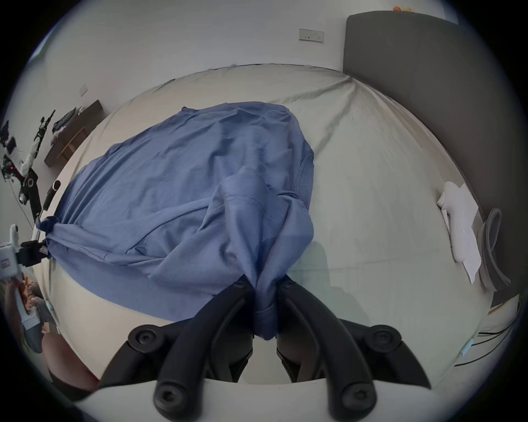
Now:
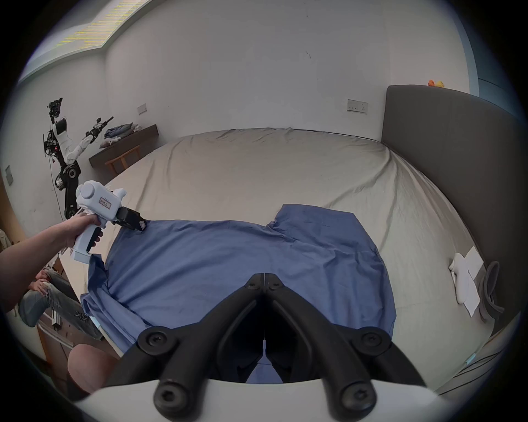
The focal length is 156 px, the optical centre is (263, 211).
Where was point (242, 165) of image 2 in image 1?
[161, 107]
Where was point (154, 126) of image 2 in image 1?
[97, 102]
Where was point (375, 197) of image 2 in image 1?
[314, 106]
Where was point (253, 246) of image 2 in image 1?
[129, 185]
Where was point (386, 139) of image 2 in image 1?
[348, 68]
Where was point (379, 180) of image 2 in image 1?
[327, 93]
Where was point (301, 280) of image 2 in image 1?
[161, 217]
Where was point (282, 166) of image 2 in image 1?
[202, 96]
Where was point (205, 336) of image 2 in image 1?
on the gripper
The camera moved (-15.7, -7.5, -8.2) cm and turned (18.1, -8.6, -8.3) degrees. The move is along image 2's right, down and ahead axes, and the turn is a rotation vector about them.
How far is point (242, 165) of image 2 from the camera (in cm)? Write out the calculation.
Match in image 1: (161, 107)
Lens distortion: too large to triangulate
Depth by eye ≈ 62.6 cm
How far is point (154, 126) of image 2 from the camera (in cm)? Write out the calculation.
Match in image 1: (97, 102)
Lens distortion: too large to triangulate
Depth by eye ≈ 131.5 cm
